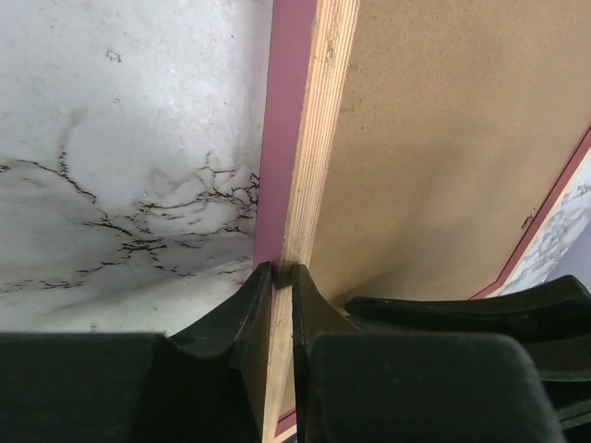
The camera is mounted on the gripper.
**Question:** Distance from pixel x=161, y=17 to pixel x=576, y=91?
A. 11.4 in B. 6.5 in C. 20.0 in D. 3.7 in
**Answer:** A

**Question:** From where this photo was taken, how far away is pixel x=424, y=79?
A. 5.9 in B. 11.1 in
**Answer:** A

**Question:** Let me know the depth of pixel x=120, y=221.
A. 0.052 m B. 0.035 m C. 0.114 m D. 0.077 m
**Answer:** C

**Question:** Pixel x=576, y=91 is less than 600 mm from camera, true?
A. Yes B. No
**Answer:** A

